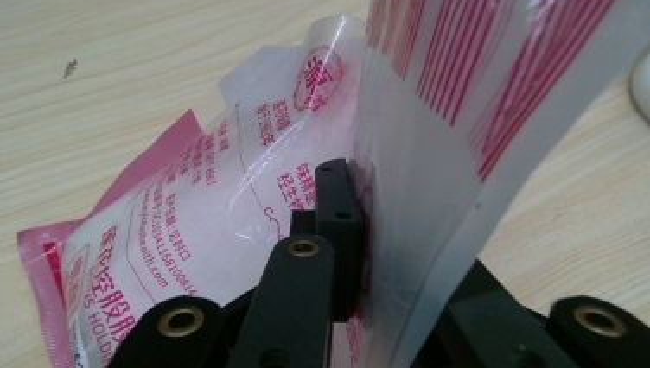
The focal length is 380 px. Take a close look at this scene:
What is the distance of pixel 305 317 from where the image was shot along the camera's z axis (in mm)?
57

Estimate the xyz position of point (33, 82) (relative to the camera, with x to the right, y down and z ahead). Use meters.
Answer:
(-0.174, -0.061, 0.224)

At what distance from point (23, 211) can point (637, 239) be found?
0.932 ft

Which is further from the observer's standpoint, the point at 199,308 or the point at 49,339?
the point at 49,339

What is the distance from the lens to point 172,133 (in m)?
0.200

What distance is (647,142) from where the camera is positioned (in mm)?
190

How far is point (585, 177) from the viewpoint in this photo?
7.12 inches

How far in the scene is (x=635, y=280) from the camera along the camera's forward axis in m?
0.155

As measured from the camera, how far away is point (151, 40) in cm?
24.0

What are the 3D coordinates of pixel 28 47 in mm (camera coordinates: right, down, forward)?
(-190, -87, 240)

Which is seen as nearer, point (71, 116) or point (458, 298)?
point (458, 298)

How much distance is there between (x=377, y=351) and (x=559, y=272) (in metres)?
0.122

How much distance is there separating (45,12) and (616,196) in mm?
361

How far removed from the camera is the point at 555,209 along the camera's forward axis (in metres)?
0.173

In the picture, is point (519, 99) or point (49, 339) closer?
point (519, 99)

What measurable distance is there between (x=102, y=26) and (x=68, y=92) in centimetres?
5.9

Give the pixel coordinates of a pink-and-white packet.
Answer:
[244, 209]

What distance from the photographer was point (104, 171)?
0.622 feet
